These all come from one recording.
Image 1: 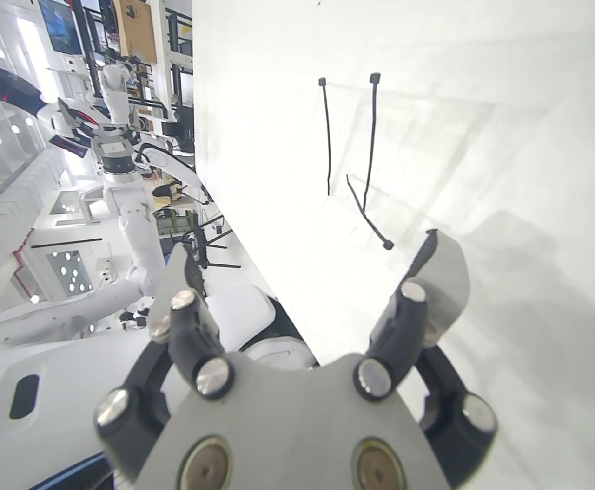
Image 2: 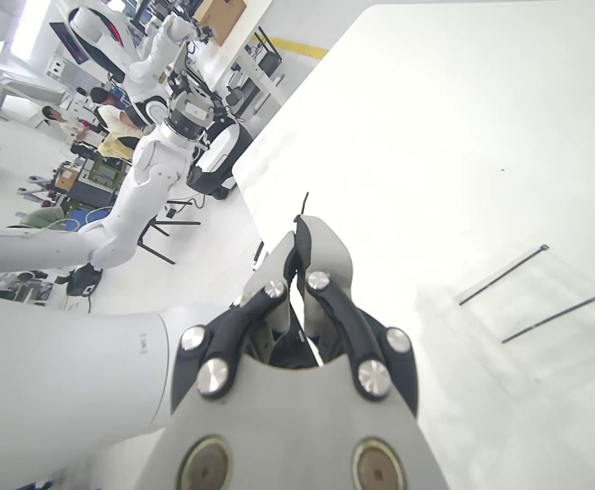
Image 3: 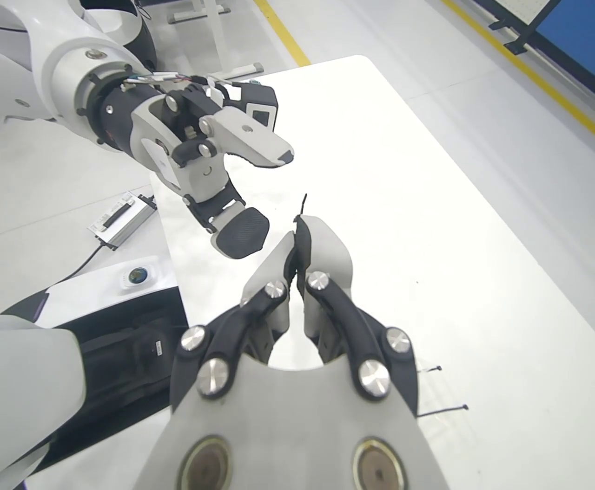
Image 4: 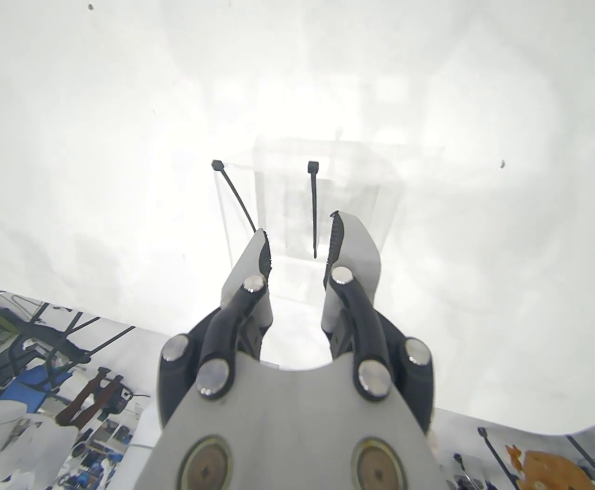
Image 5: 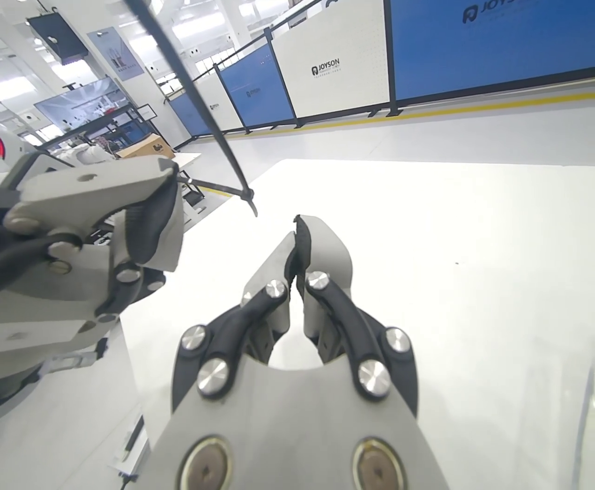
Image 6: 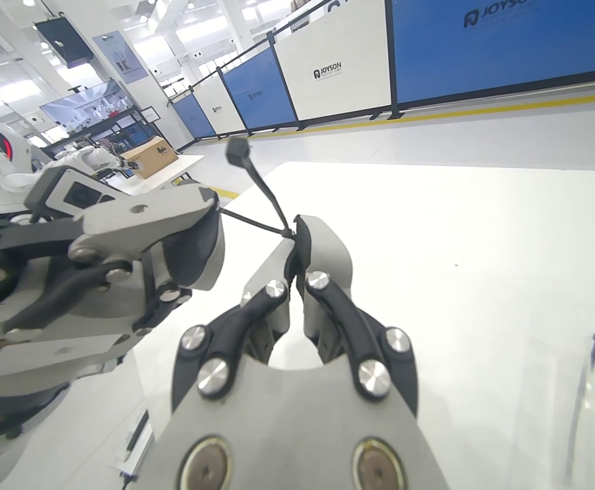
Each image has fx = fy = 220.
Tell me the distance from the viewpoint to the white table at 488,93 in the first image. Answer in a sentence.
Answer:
From where the picture was taken, the white table at 488,93 in the first image is about 0.113 m away.
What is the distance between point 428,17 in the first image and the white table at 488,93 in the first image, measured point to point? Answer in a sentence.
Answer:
Point 428,17 in the first image and the white table at 488,93 in the first image are 0.065 m apart.
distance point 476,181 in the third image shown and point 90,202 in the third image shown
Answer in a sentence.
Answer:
The actual distance between point 476,181 in the third image shown and point 90,202 in the third image shown is close to 2.112 m.
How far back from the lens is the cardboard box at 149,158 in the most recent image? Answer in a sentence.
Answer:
Measured from the camera, the cardboard box at 149,158 in the most recent image is 1.456 m away.
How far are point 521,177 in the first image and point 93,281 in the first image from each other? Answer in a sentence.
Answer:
Between point 521,177 in the first image and point 93,281 in the first image, the distance is 6.880 m.
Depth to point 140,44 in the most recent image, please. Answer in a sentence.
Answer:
As far as I can tell, point 140,44 in the most recent image is 4.038 m from the camera.
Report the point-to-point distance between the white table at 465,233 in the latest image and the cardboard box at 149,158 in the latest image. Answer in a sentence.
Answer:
distance from the white table at 465,233 in the latest image to the cardboard box at 149,158 in the latest image is roughly 1.827 m
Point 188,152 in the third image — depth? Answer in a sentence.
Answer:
The depth at point 188,152 in the third image is 0.130 m.
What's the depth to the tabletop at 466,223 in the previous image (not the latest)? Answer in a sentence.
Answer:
From the lens, the tabletop at 466,223 in the previous image (not the latest) is about 0.287 m away.
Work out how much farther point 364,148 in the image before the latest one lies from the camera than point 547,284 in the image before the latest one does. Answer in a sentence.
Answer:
Compared with point 547,284 in the image before the latest one, point 364,148 in the image before the latest one is farther from the lens by 1.679 m.
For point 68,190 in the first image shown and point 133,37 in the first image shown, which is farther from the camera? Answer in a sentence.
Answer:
Given point 68,190 in the first image shown and point 133,37 in the first image shown, the farther one from the lens is point 68,190 in the first image shown.
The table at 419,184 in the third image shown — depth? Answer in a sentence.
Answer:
Measured from the camera, the table at 419,184 in the third image shown is 0.422 m away.
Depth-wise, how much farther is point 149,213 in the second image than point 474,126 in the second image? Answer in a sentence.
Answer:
The front-to-back separation from point 474,126 in the second image back to point 149,213 in the second image is 0.218 m.
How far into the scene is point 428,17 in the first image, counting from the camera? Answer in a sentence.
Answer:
Seen from the camera, point 428,17 in the first image lies at a depth of 0.130 m.
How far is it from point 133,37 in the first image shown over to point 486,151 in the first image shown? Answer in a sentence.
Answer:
A straight line from point 133,37 in the first image shown to point 486,151 in the first image shown would be 2.033 m long.
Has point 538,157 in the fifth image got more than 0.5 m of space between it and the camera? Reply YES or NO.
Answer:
YES
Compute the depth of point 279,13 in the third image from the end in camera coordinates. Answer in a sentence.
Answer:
Point 279,13 in the third image from the end sits 0.100 m from the camera.
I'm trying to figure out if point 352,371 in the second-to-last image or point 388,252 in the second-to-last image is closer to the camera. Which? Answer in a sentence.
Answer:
Out of point 352,371 in the second-to-last image and point 388,252 in the second-to-last image, closest to the camera is point 352,371 in the second-to-last image.
